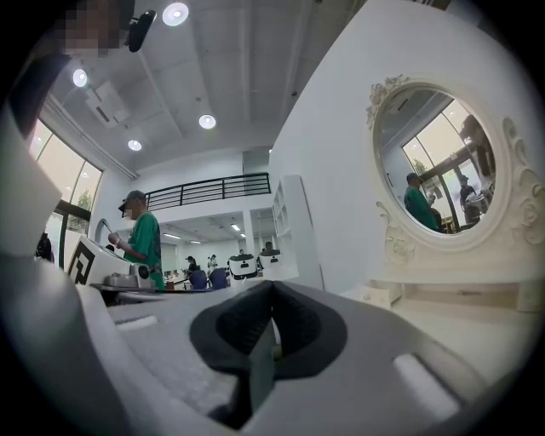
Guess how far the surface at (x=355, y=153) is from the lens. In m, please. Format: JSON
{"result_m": 0.66}

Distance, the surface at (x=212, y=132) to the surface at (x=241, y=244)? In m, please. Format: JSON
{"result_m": 5.09}

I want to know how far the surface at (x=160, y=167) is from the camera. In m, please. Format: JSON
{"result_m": 4.17}

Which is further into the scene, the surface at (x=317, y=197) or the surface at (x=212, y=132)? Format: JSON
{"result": "surface at (x=212, y=132)"}

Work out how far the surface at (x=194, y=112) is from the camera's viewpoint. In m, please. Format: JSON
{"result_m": 3.54}

